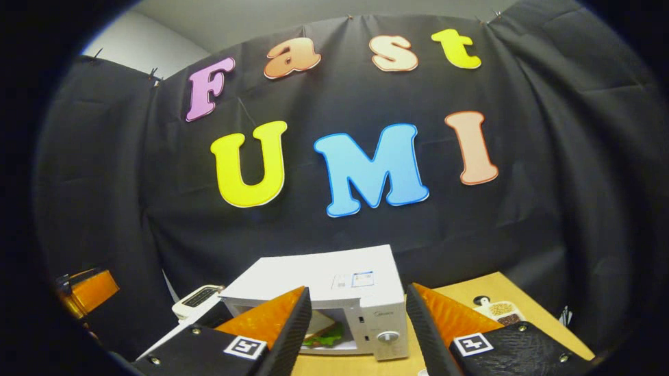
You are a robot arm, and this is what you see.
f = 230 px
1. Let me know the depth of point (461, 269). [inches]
about 24.5 inches
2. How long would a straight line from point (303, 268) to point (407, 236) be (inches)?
about 13.9 inches
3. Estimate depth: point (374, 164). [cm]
about 67.9 centimeters
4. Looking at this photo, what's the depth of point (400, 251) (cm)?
about 66.4 centimeters
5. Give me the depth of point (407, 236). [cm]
about 66.3 centimeters
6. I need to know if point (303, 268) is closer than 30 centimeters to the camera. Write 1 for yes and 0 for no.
0
